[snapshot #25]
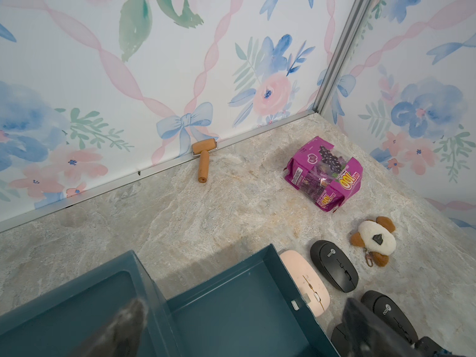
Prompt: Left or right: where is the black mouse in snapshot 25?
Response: right

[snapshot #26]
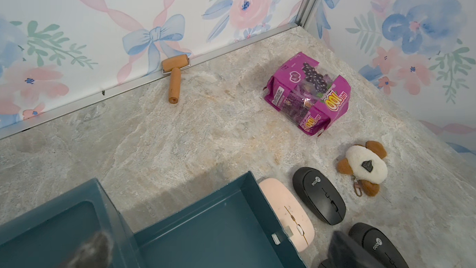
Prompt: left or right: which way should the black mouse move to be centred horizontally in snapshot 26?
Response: left

